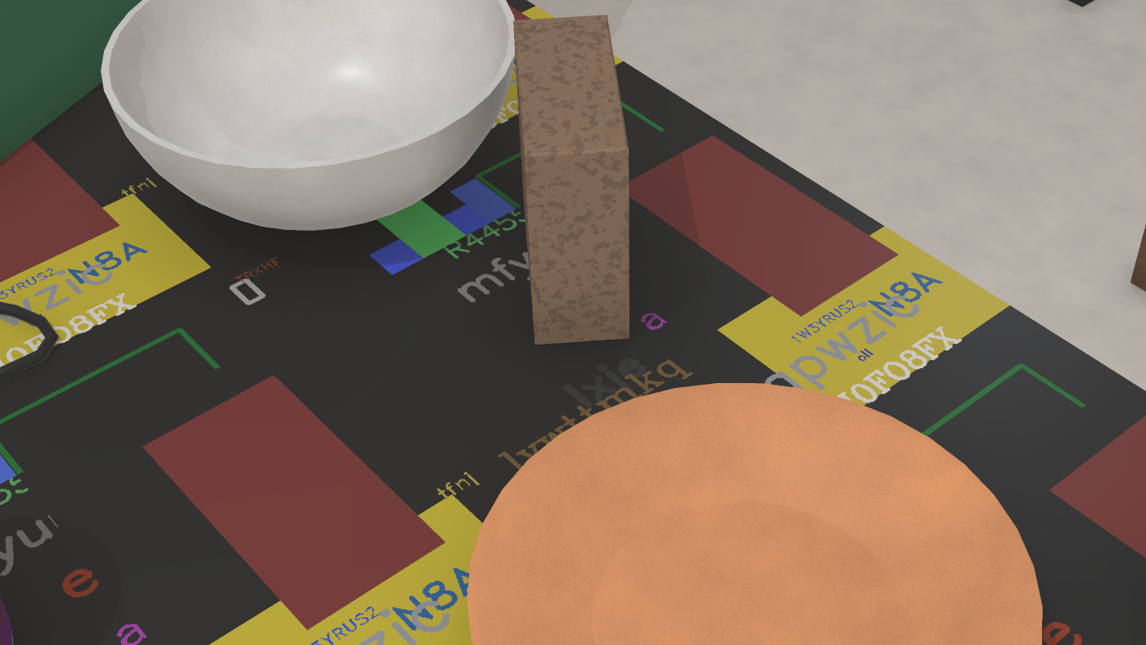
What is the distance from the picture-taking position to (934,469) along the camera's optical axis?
0.542 meters

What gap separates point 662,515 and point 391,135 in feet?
0.788

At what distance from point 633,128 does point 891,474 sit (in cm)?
22.9

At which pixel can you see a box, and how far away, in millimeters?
(574, 178), 567 millimeters

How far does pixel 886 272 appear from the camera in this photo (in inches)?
25.34

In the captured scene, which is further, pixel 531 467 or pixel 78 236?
pixel 78 236

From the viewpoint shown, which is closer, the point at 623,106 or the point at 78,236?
the point at 78,236

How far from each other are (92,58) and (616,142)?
0.970 feet

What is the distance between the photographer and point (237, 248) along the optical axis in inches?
26.15

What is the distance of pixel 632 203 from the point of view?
0.679m

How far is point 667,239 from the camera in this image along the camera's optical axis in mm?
662

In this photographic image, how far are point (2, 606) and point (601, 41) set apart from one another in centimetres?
28.2

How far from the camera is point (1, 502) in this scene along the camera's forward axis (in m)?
0.568

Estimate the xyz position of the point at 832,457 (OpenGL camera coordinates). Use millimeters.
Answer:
(86, -45, -555)

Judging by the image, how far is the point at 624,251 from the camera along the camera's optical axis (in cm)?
59.0

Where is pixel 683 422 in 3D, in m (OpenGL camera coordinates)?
(0.037, -0.034, -0.563)

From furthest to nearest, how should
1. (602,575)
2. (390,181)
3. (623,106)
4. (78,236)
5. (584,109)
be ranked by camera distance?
(623,106) → (78,236) → (390,181) → (584,109) → (602,575)

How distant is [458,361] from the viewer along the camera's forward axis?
24.14 inches
